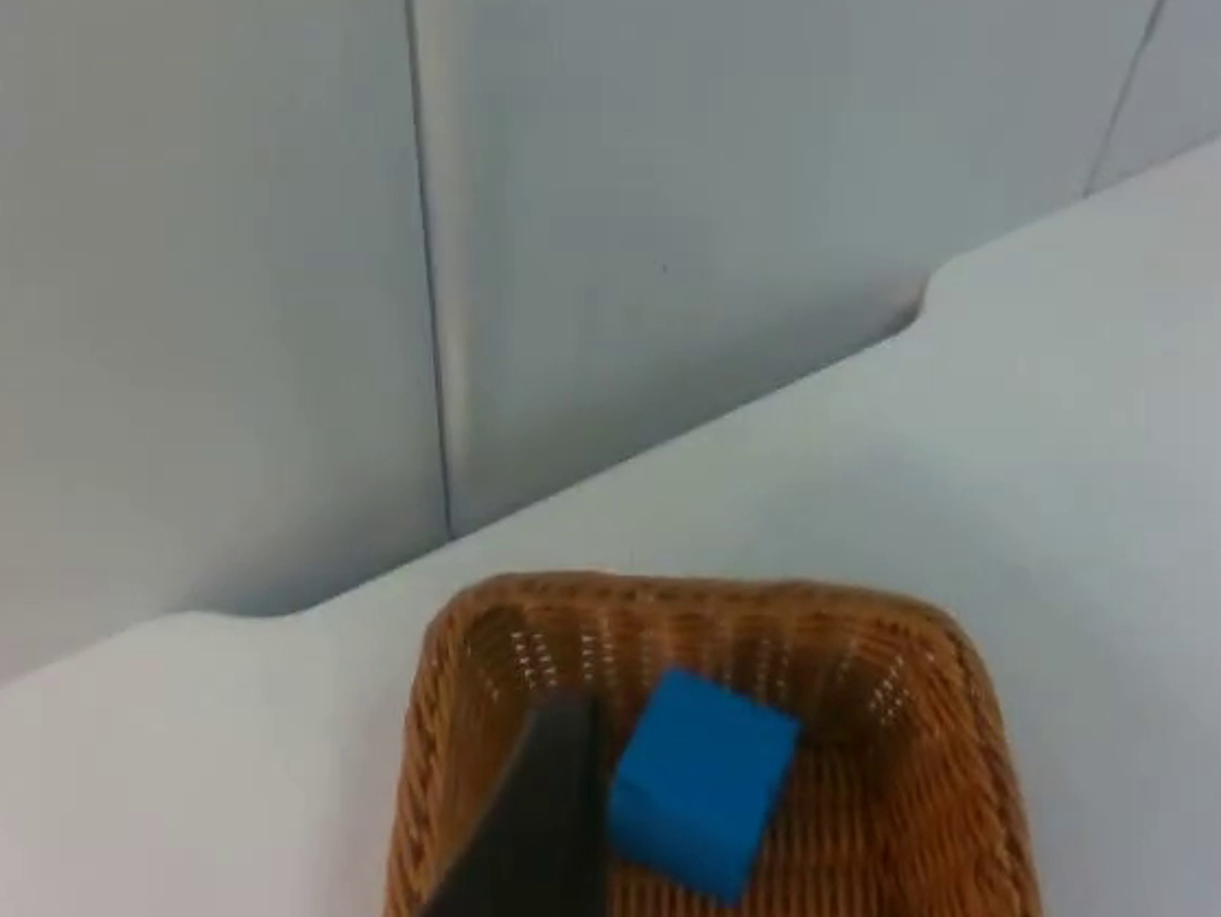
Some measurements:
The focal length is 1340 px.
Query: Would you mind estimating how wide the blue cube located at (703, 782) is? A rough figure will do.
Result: It's about 0.05 meters across.
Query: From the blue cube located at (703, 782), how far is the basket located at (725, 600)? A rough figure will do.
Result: Roughly 0.07 meters in a straight line.
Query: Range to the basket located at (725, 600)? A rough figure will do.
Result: The basket located at (725, 600) sits about 0.48 meters away.
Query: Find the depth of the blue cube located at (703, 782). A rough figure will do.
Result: Around 0.43 meters.
